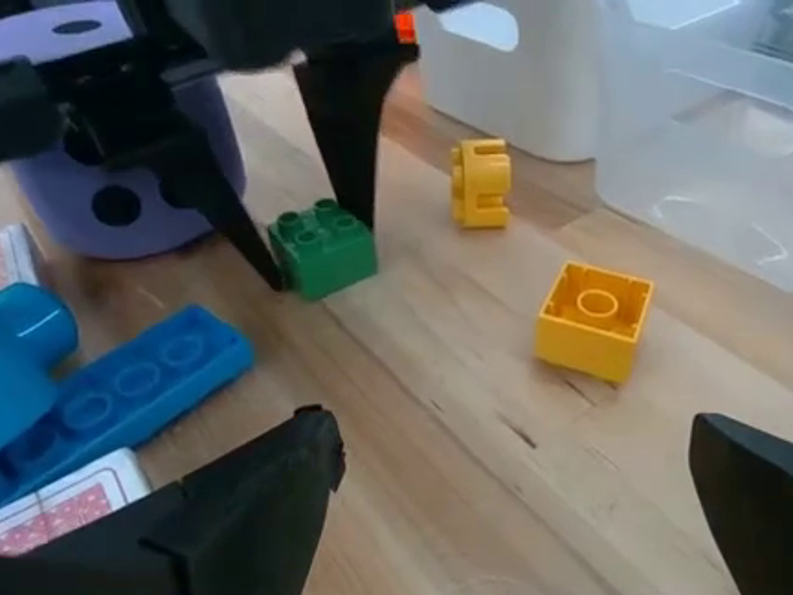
Q: depth of the yellow brick at [595, 320]
Measure in m. Leave out the unit.
A: 0.193
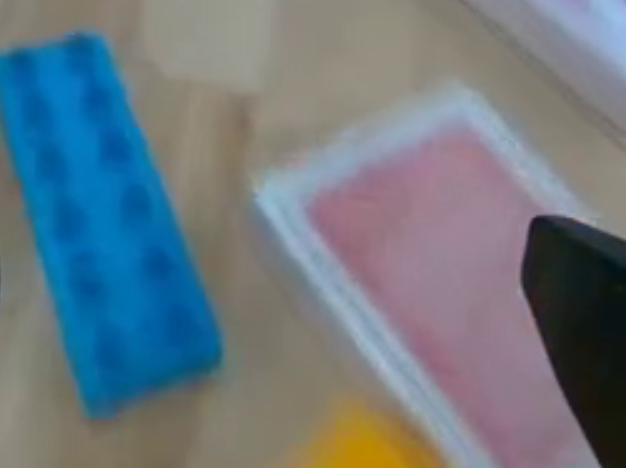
Q: depth of the card at [446, 281]
Measure in m. Leave out the unit.
A: 0.184
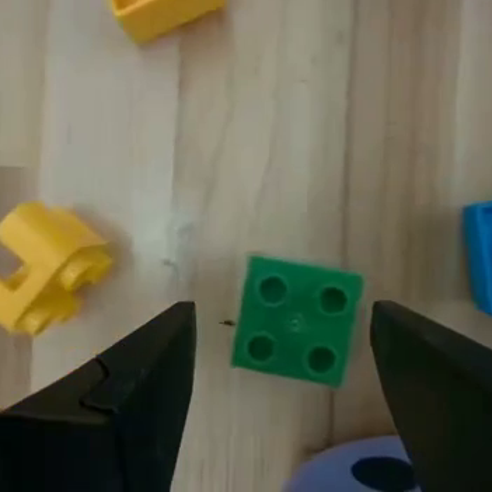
Q: depth of the green brick at [297, 320]
Measure in m. Leave out the unit.
A: 0.126
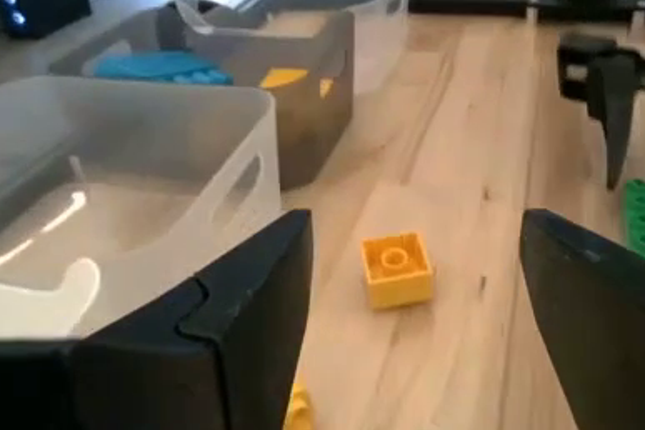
Q: depth of the small yellow brick at [399, 269]
Measure in m. Leave out the unit.
A: 0.271
